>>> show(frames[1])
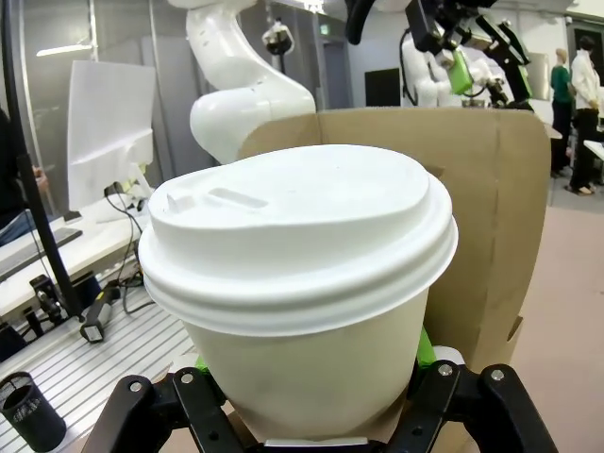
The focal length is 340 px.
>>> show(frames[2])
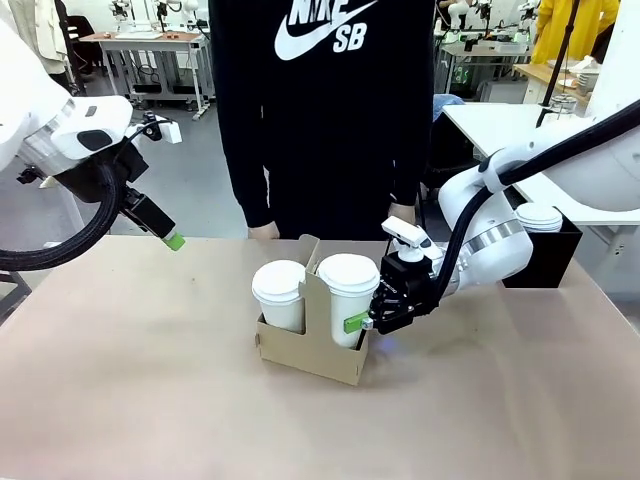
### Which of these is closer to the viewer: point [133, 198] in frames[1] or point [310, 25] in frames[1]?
Point [133, 198] in frames[1].

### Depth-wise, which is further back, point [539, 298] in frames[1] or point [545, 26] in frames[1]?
Point [545, 26] in frames[1].

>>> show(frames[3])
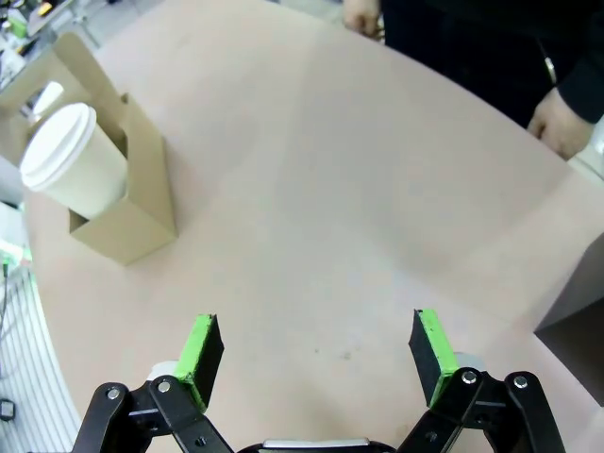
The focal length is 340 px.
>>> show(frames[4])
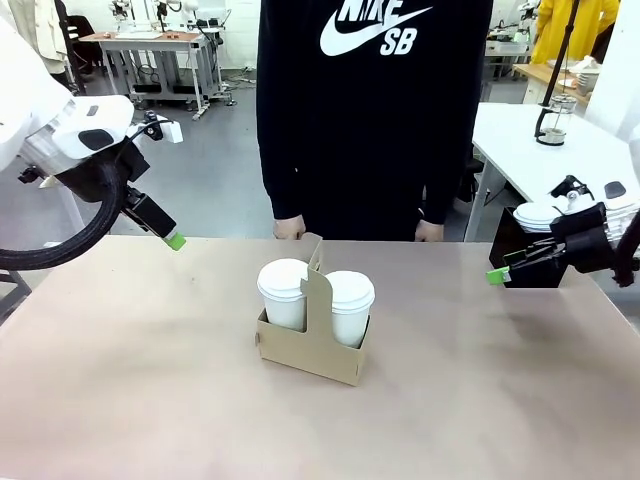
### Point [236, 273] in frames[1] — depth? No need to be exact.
About 68 millimeters.

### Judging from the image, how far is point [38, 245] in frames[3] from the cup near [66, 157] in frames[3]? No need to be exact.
About 304 millimeters.

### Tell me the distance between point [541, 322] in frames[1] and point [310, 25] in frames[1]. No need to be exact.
About 5515 millimeters.

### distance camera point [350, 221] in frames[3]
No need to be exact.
About 325 millimeters.

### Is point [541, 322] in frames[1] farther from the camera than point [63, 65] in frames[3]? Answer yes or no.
Yes.

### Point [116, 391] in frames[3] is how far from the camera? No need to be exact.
About 85 millimeters.

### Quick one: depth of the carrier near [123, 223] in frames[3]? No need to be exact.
About 310 millimeters.

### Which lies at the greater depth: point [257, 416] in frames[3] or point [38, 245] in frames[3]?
Point [38, 245] in frames[3].

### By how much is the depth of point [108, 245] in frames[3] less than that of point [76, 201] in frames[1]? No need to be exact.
357 millimeters.

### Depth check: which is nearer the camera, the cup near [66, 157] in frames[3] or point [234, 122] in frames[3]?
The cup near [66, 157] in frames[3].

